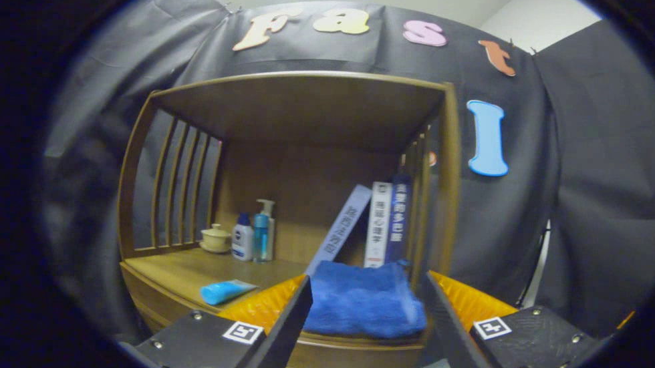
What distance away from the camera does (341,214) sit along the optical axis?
0.415 metres

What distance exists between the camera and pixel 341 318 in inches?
7.96

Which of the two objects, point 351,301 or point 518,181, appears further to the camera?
point 518,181

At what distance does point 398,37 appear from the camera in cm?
64.8

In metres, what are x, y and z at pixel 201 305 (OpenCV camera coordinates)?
(-0.204, 0.200, 0.238)

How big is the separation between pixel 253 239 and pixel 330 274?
29.1 cm

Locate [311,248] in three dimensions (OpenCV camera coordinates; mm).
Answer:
(-50, 200, 577)

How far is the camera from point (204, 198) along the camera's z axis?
0.583 meters

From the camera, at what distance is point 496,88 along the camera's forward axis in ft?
1.943

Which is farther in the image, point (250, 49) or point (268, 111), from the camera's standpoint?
point (250, 49)

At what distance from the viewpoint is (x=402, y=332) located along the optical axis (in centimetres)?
18.0

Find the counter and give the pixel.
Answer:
(183, 272)

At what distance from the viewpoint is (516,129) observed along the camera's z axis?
564mm

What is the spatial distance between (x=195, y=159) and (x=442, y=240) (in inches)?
23.43

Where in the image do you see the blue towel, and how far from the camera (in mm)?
(363, 299), 228 mm

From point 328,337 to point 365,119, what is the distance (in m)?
0.413

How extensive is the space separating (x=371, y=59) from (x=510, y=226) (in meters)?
0.811

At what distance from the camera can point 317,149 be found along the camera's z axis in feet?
2.015

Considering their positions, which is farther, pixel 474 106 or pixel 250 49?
pixel 250 49
